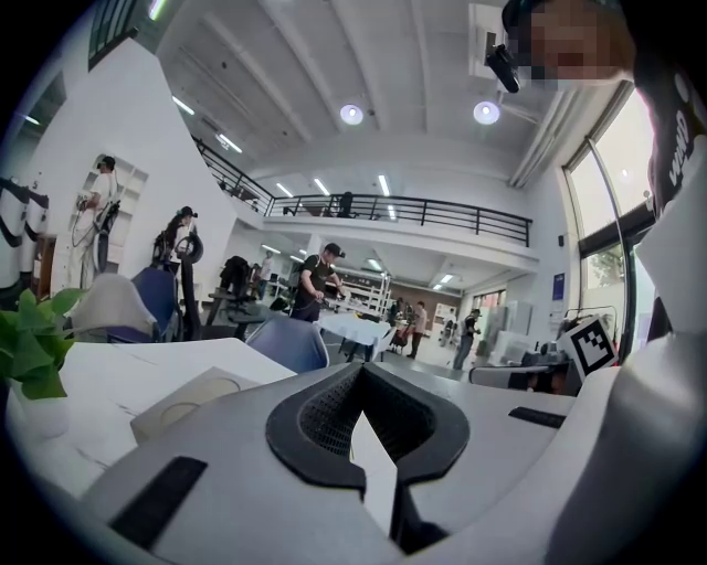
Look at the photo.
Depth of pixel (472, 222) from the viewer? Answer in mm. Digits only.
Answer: 3280
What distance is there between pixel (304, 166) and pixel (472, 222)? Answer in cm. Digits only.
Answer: 543.7
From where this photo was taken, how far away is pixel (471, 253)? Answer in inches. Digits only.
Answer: 121.5
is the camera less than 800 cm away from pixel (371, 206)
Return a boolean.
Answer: True
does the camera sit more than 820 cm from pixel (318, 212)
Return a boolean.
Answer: False
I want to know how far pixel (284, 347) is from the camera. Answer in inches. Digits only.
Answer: 32.6
